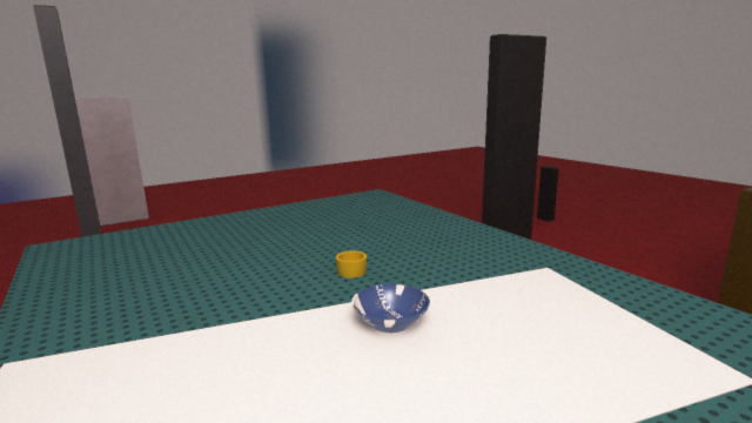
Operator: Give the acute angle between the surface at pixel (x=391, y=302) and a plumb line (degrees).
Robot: 44
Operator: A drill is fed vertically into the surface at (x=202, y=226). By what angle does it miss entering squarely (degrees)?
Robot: 0
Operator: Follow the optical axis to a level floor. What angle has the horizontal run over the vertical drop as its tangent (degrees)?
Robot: 74
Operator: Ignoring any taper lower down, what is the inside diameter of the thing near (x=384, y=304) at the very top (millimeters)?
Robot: 87
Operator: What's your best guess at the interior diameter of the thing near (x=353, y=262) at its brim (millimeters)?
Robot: 38
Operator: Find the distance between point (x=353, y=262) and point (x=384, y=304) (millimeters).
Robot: 113
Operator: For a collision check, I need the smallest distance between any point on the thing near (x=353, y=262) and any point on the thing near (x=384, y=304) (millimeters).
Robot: 96
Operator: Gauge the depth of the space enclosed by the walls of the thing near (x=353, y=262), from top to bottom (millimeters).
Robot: 23
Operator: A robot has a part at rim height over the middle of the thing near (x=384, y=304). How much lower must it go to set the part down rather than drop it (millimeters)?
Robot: 25
